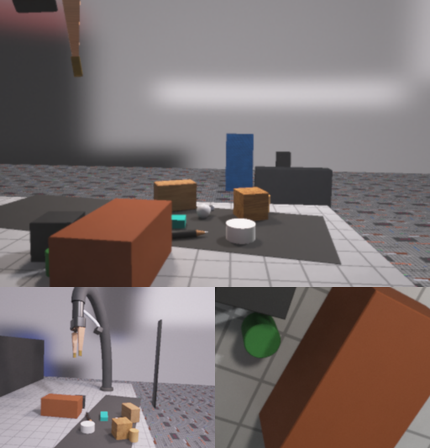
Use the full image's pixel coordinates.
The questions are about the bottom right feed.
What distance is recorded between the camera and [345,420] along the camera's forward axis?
33.8 cm

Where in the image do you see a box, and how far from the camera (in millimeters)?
(355,383), 326 millimeters

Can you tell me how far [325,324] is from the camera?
34.9 centimetres

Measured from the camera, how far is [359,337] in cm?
31.0

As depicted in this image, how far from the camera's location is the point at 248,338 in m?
0.339

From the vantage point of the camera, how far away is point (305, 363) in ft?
1.163

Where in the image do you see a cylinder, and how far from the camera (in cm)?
[260,335], 34.0 cm

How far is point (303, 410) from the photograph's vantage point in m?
0.326

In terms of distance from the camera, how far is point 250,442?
41.6 cm

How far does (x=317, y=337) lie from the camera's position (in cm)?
35.3
